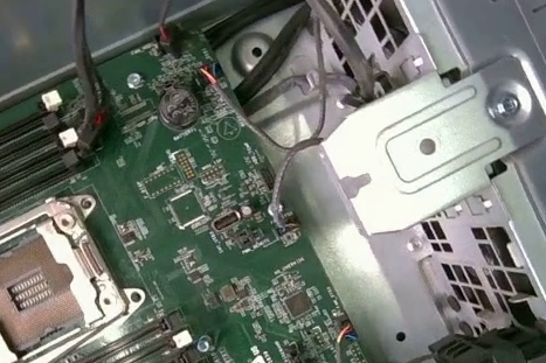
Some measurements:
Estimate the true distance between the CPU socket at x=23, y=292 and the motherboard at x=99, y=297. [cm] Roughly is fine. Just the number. 4
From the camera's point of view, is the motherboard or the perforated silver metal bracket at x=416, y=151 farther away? motherboard
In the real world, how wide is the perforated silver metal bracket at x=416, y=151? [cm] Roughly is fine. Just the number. 5
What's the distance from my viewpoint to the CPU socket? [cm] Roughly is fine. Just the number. 24
